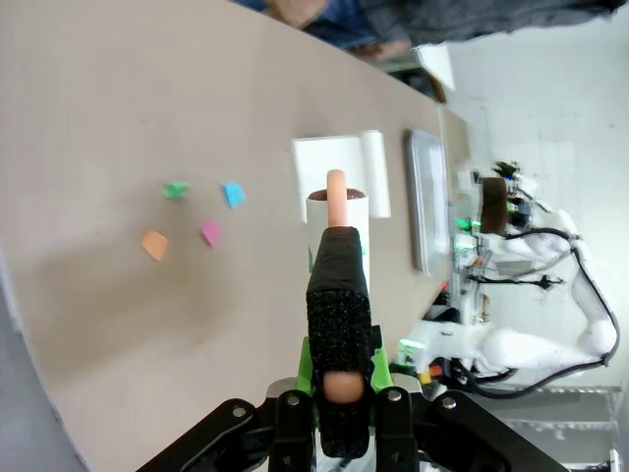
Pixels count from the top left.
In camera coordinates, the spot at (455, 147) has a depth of 228 centimeters.
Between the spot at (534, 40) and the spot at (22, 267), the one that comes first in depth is the spot at (22, 267).
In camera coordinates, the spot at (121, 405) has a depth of 23 centimeters.
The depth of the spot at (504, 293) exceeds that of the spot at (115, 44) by 338 centimeters.
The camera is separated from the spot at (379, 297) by 65 centimeters.
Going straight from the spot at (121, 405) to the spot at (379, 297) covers 50 centimeters.
